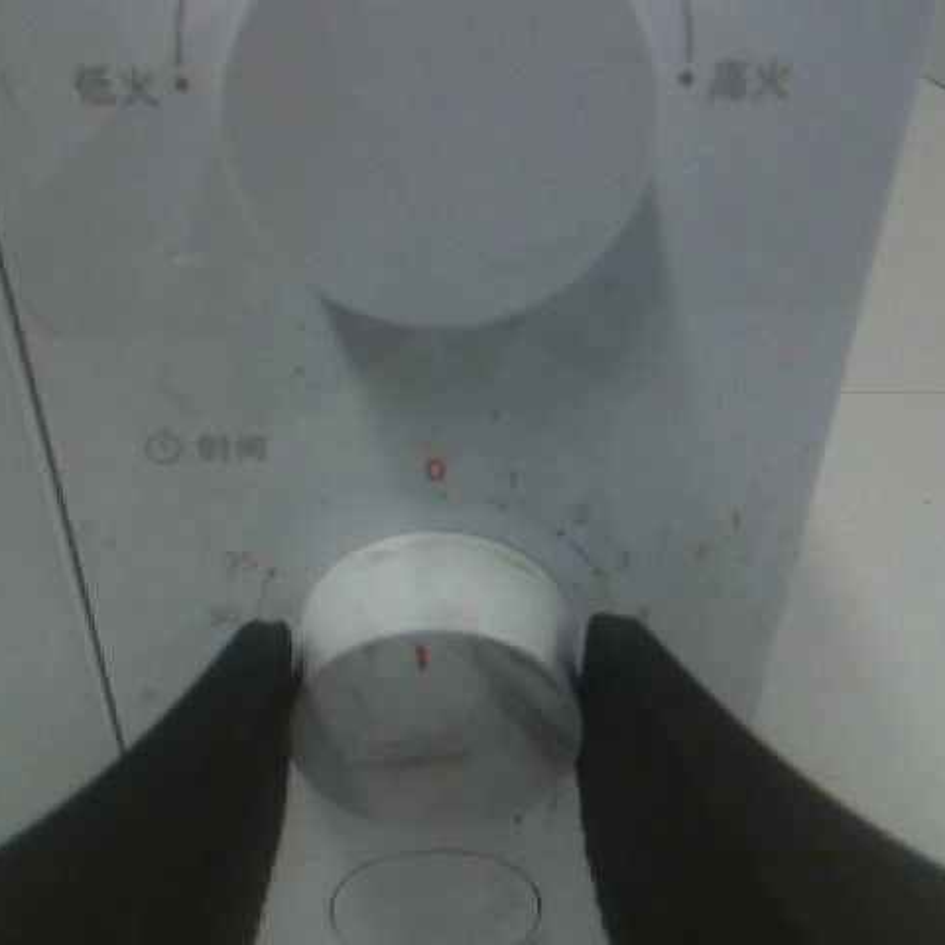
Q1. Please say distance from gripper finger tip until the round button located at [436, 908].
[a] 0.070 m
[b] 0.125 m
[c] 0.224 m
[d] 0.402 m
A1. a

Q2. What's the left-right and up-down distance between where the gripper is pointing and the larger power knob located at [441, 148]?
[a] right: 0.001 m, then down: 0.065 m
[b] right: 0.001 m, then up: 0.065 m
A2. b

